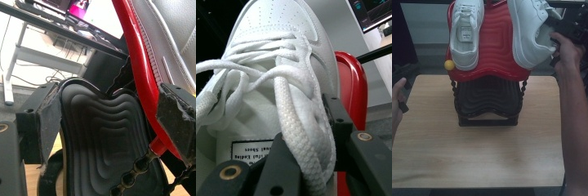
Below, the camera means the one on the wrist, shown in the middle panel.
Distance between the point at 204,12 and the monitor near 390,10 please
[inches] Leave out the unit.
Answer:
54.0
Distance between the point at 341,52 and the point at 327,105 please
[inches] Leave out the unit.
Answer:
6.1
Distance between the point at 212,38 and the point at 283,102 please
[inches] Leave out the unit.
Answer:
59.4
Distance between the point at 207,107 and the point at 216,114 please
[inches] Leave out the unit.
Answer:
0.8
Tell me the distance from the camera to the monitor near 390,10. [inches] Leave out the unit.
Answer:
50.7
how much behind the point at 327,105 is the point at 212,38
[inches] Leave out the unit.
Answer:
50.1
